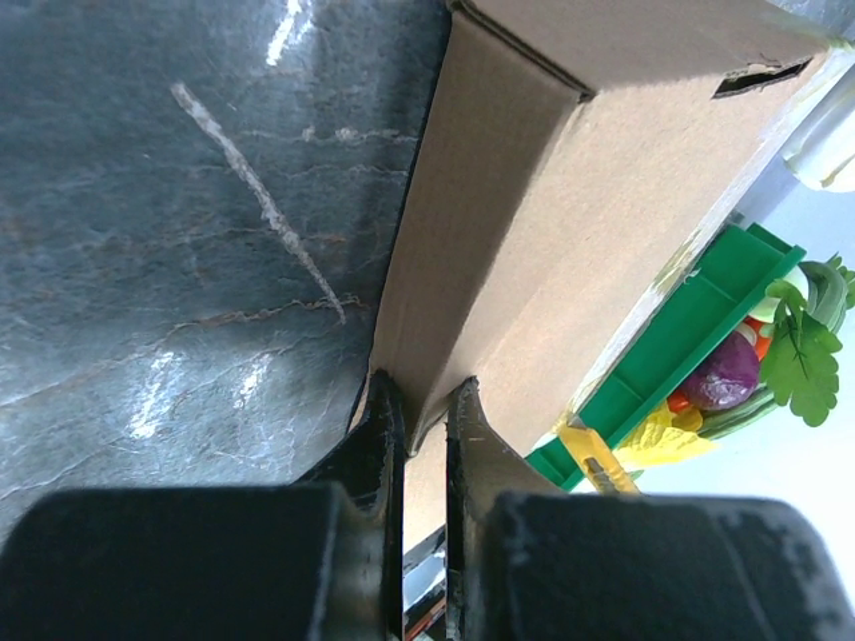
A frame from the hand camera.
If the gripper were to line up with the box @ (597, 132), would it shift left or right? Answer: right
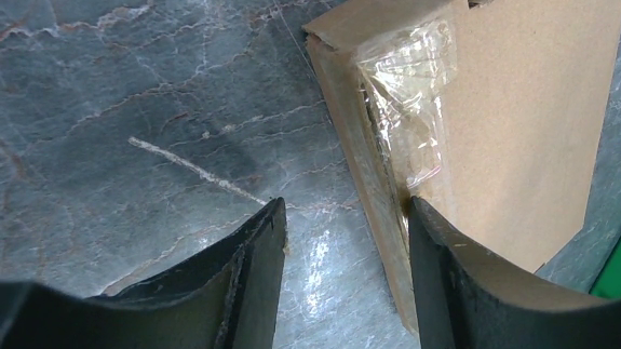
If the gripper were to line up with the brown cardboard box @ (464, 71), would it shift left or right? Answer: right
